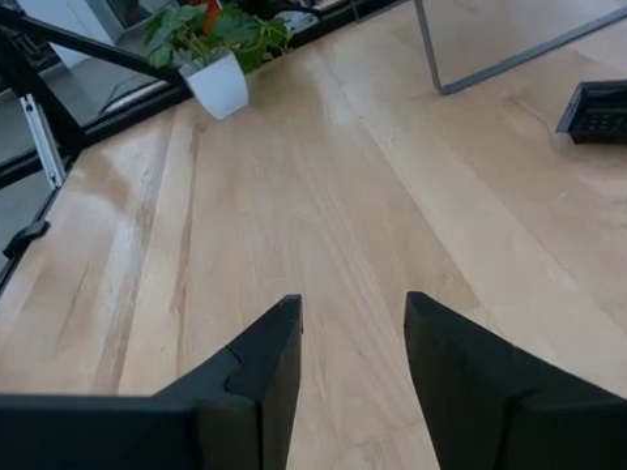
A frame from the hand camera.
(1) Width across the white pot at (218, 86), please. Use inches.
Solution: That'd be about 2.5 in.
